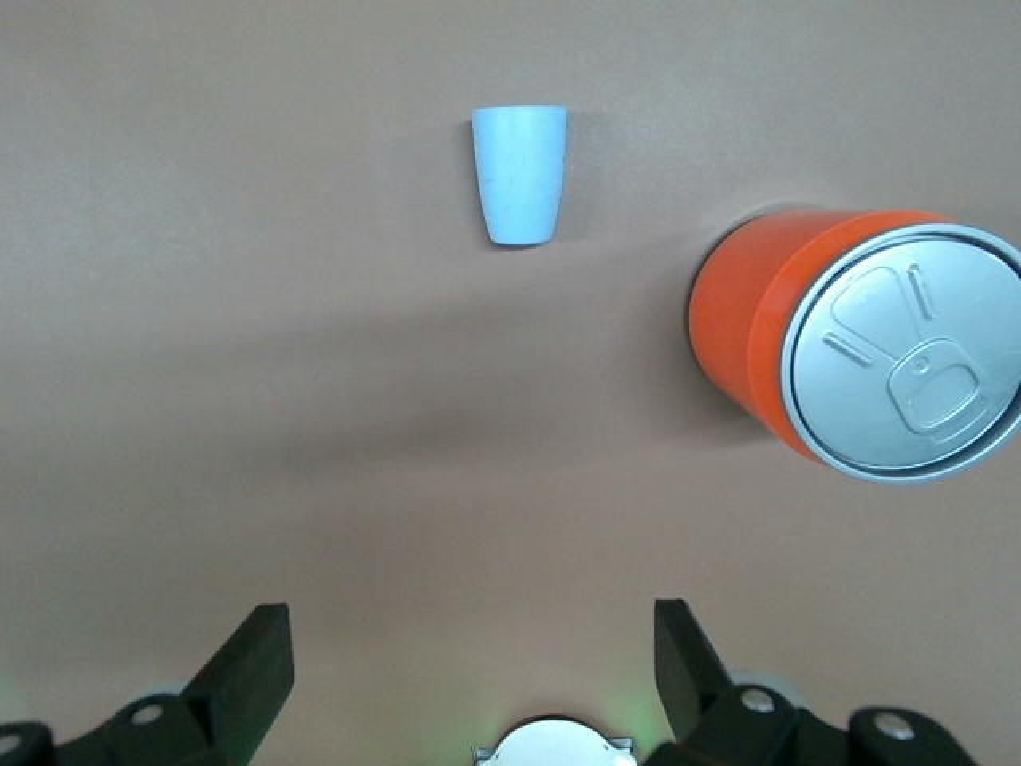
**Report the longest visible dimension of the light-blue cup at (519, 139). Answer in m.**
Approx. 0.110 m.

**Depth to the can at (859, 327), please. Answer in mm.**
Approx. 374 mm.

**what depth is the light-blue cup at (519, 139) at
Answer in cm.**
Approx. 48.0 cm.

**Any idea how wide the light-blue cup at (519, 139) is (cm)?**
Approx. 7.0 cm.

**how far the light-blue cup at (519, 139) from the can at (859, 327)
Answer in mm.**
Approx. 280 mm.

